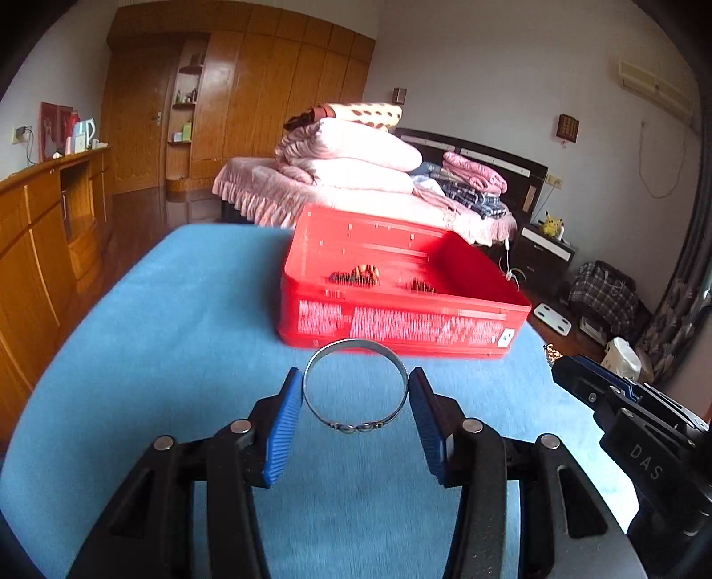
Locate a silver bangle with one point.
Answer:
(355, 385)

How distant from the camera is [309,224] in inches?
15.52

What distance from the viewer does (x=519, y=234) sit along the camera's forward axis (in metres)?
1.863

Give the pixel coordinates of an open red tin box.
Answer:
(401,285)

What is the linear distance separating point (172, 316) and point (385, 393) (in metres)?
0.214

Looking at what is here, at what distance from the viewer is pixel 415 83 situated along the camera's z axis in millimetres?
2505

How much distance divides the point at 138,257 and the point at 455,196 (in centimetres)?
212.1

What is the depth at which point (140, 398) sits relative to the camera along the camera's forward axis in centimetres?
14.7

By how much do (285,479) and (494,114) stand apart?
120.51 inches

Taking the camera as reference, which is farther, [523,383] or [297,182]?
[297,182]

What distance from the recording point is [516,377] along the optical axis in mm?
248

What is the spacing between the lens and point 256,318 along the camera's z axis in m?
0.253

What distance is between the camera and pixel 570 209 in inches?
68.40

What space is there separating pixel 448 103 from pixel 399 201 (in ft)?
7.239

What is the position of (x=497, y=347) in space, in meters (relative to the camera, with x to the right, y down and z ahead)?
(0.150, 0.047, 0.261)

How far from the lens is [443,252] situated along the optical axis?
1.425 feet

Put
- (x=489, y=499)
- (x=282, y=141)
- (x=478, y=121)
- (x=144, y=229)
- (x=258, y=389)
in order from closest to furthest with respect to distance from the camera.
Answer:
(x=489, y=499) < (x=258, y=389) < (x=282, y=141) < (x=144, y=229) < (x=478, y=121)

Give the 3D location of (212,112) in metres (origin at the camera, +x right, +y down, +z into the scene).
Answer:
(-1.651, -2.185, 2.229)

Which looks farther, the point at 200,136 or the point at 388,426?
the point at 200,136
